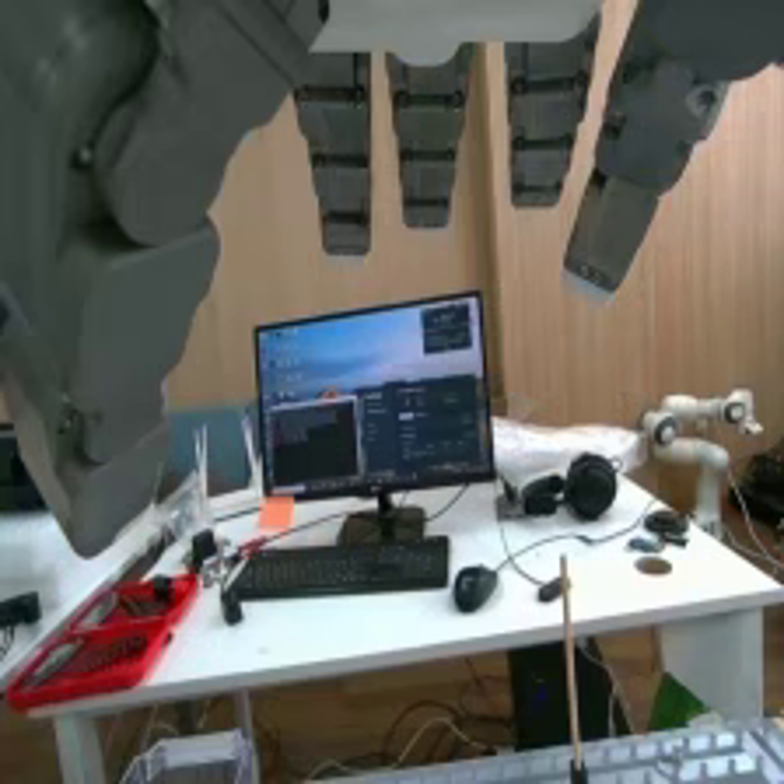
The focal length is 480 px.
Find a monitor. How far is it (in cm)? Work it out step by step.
Position in the image: (383, 400)
Endpoints: (259, 430), (486, 412)
Size in pixels = √((486 - 259)² + (430 - 412)²) = 228 px
Physical size ≈ 53.4 cm
Distance from the camera = focal length · physical size / size in pixels = 480 · 53.4 / 228 = 112.4 cm
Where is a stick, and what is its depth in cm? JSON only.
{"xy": [575, 726], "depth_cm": 37.3}
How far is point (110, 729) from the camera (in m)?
1.737
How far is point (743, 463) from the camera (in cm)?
283.4
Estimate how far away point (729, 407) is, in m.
2.456
